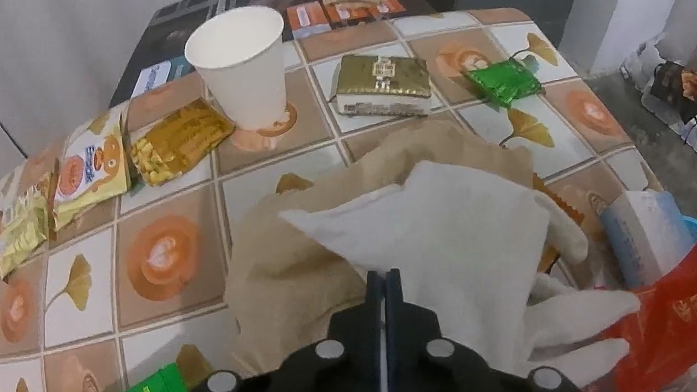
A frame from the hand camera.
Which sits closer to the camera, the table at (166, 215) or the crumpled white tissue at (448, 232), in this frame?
the crumpled white tissue
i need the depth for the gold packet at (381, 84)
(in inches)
10.1in
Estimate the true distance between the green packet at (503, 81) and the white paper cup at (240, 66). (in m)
0.214m
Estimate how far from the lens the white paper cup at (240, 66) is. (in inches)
7.7in
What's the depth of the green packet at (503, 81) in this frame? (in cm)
27.4cm
